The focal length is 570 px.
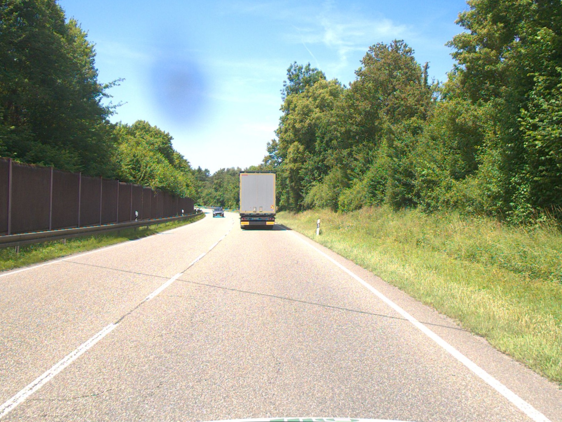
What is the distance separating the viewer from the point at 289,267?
15.0m

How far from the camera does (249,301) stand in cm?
943

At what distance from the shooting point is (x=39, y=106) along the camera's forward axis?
1202 inches

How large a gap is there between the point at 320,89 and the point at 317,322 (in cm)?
7049

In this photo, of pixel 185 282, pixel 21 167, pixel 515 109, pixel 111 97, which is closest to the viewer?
pixel 185 282

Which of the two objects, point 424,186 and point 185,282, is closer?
point 185,282

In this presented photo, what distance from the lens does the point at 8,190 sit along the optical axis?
20153 mm

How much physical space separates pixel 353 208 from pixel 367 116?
7564mm

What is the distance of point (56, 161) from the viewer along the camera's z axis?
86.8 ft

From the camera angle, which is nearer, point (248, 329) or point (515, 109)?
point (248, 329)

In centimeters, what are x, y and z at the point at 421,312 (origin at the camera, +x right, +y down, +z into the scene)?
(212, 146, 856)

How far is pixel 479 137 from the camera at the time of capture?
73.3 feet

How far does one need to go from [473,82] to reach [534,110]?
26.2 ft

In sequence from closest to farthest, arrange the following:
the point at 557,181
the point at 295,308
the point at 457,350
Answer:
1. the point at 457,350
2. the point at 295,308
3. the point at 557,181

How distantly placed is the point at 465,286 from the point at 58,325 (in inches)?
289

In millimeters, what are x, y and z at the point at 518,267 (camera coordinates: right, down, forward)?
(5438, 1224, 12950)

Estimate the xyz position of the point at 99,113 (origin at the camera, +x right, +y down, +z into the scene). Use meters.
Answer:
(-10.50, -5.39, 32.77)

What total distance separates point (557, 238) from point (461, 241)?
5.56 m

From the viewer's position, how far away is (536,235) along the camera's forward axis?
15.2 meters

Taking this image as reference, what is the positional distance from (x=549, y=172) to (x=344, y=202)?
32.2 m

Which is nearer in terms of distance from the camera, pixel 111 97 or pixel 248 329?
pixel 248 329

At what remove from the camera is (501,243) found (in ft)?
46.3

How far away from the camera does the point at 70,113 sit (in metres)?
30.6
